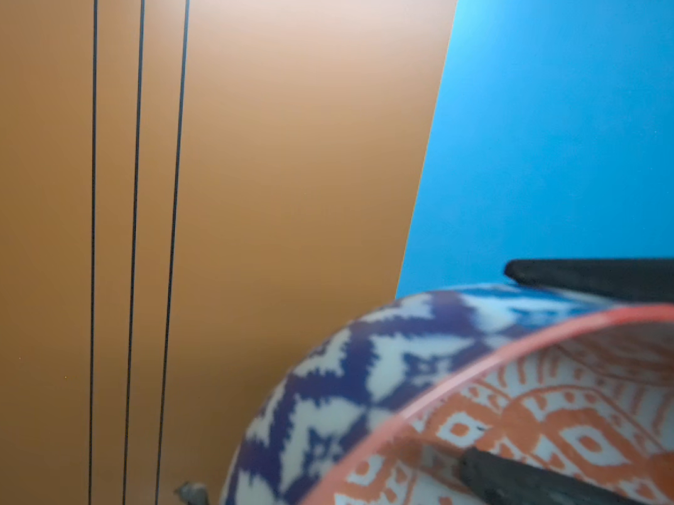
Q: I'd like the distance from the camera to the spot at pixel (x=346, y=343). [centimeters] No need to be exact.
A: It's 8 cm away.
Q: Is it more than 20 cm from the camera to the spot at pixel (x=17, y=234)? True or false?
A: True.
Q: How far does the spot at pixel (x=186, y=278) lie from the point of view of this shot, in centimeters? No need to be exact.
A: About 36 cm from the camera.
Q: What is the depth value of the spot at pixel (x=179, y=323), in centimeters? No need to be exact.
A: The depth is 37 cm.
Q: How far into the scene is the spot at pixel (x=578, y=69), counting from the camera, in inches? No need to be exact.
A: 15 in.
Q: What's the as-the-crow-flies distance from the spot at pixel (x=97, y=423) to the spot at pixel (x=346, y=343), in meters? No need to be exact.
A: My estimate is 0.41 m.
